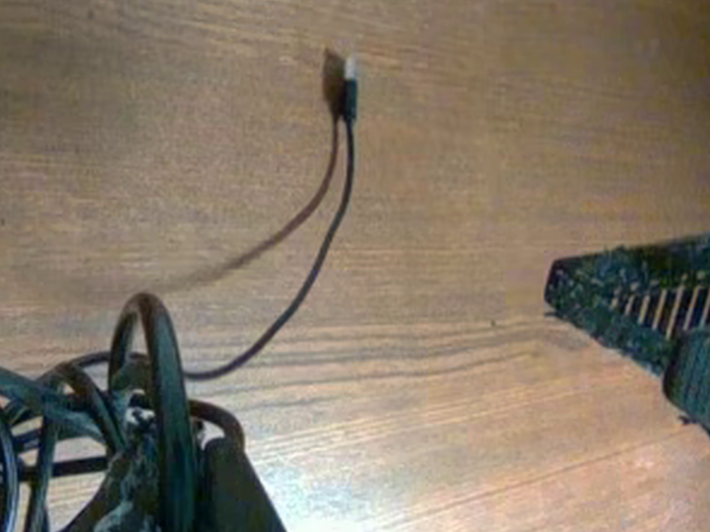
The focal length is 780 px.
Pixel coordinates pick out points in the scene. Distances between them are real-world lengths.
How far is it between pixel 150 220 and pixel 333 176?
0.117 metres

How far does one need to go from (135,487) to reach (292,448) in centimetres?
30.5

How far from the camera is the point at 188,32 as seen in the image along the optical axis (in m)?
0.355

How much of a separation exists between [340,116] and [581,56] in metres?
0.275

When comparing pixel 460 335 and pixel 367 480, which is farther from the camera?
pixel 460 335

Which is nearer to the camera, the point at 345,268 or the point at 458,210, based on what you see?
the point at 345,268

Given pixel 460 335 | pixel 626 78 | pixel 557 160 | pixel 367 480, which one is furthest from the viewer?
pixel 626 78

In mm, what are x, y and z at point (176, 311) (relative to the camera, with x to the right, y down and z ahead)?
(-78, 20, 335)

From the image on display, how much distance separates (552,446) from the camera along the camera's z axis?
0.532 metres

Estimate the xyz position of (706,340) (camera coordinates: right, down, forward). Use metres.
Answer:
(0.066, 0.014, 0.167)

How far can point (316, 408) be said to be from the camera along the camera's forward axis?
0.389m

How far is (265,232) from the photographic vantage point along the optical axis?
0.377 m

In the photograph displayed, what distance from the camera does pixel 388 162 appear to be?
17.61 inches

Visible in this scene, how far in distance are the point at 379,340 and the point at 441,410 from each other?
6.1cm

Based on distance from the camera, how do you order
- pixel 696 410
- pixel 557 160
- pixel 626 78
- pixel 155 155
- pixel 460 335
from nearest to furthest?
pixel 696 410, pixel 155 155, pixel 460 335, pixel 557 160, pixel 626 78

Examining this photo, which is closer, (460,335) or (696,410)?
(696,410)

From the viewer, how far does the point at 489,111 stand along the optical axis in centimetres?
52.5

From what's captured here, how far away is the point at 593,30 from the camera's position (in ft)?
2.094

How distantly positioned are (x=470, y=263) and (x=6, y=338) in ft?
0.957

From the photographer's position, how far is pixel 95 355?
29.9 cm

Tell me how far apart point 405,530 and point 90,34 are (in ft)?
0.962

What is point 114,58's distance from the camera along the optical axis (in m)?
0.323

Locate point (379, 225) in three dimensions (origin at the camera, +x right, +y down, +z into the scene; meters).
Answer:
(0.011, -0.023, 0.436)
